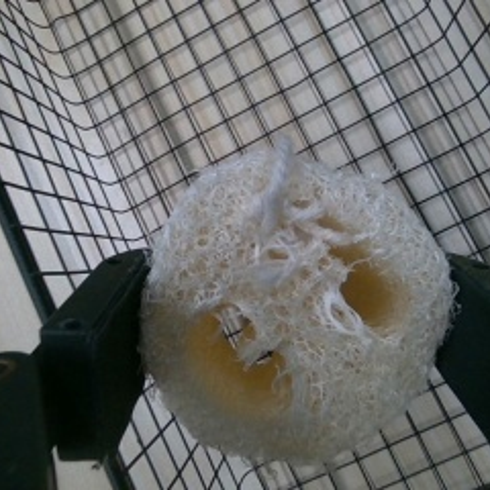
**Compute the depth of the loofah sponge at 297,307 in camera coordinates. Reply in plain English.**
The loofah sponge at 297,307 lies at roughly 0.073 meters from the camera.

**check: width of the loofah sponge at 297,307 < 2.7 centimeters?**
no

